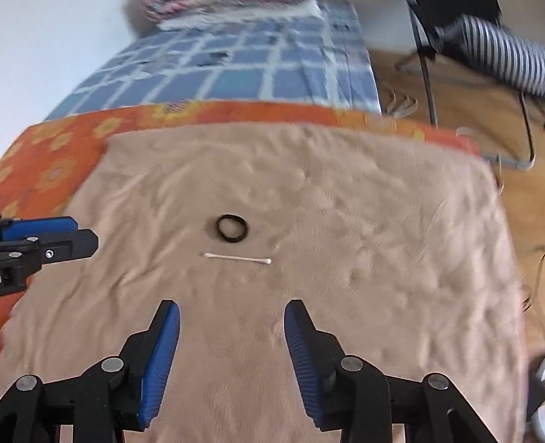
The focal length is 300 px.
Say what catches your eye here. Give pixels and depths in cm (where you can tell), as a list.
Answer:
- orange flowered sheet (54, 166): 50.3 cm
- white cotton swab (237, 258): 32.5 cm
- black hair tie (232, 228)

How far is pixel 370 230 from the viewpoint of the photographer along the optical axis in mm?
339

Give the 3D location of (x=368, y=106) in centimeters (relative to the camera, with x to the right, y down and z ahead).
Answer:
(19.7, -22.7, 54.4)

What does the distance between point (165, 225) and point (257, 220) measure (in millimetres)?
117

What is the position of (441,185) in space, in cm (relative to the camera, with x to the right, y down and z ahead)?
(24.3, -5.2, 37.7)

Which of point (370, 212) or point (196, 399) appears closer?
point (196, 399)

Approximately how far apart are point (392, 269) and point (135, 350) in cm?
28.9

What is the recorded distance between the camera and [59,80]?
0.764 m

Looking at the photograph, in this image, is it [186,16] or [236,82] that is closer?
[236,82]

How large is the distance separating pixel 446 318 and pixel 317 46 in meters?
0.780

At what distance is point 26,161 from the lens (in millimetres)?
543

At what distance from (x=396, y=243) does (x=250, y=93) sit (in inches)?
18.09

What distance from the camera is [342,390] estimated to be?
0.239ft

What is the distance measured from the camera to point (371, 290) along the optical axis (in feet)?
0.975

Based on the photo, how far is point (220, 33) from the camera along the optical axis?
3.048ft

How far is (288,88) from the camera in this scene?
611 millimetres

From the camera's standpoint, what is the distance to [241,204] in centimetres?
37.1

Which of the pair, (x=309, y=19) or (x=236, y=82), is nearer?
(x=236, y=82)
